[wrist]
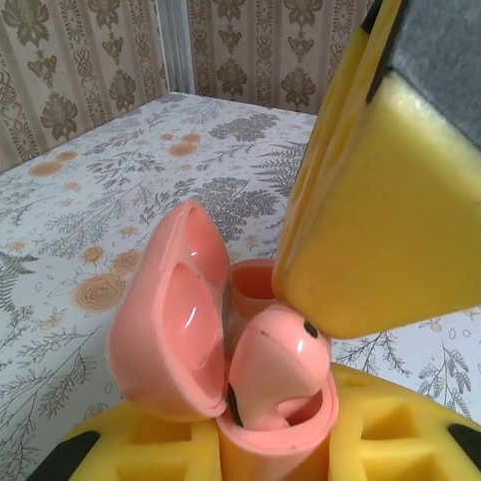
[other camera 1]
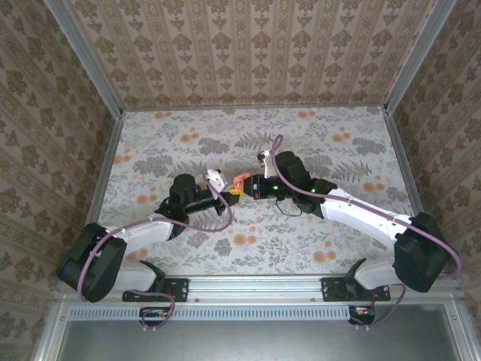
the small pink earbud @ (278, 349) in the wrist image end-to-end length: 20 mm
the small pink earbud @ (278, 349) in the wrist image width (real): 13 mm
